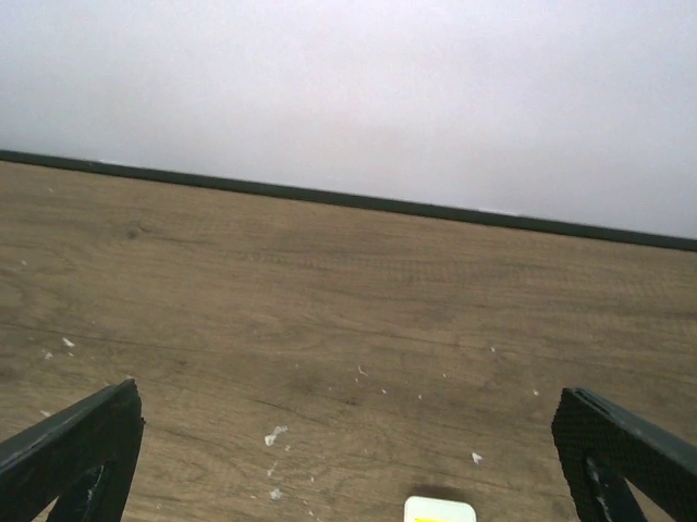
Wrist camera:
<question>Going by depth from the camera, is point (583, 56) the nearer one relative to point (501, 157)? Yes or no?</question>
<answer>Yes</answer>
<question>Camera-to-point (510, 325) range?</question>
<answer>~43.9 centimetres</answer>
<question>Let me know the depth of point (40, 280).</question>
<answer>~47.1 centimetres</answer>
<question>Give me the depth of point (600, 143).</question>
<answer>~45.8 centimetres</answer>
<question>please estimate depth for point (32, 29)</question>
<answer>~47.3 centimetres</answer>
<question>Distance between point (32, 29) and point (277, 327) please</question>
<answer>~43.4 centimetres</answer>
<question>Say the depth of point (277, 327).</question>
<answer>~43.7 centimetres</answer>
